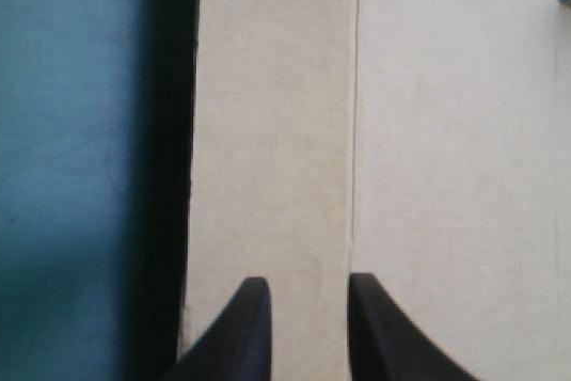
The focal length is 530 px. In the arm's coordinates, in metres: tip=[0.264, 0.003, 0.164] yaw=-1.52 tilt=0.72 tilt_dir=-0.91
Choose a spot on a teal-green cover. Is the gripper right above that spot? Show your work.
Teal-green cover: at (64, 159)
Going straight down, the gripper lands at: (156, 267)
Error right in the picture ≈ -0.031 m
Error up in the picture ≈ 0.041 m
Picture right, in the arm's axes = (cos(yaw), sin(yaw)) = (cos(-1.52), sin(-1.52)) = (0.051, -0.999)
Picture up, in the arm's axes = (-sin(yaw), cos(yaw)) = (0.999, 0.051)
Move = error right × picture right + error up × picture up = -0.031 × (0.051, -0.999) + 0.041 × (0.999, 0.051) = (0.039, 0.033) m
Goal = tip + move = (0.264, 0.003) + (0.039, 0.033) = (0.303, 0.036) m
Distance to move = √(0.039² + 0.033²) = 0.051 m
Lined up (within 0.02 m)? 0.051 ≥ 0.02, so no
